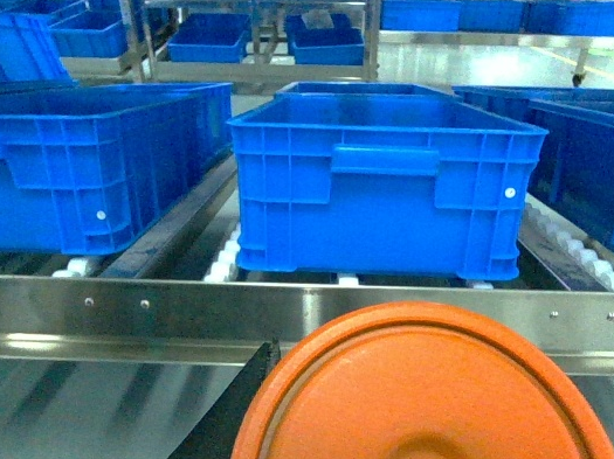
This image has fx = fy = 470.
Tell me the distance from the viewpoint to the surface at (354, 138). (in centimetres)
45.6 cm
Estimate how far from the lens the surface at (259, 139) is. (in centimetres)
46.6 cm
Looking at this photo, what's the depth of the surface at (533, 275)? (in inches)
20.9 in
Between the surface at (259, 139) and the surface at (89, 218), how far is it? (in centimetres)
23.1 cm
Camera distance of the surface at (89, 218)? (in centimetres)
54.7 cm
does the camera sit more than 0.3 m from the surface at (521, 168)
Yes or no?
yes
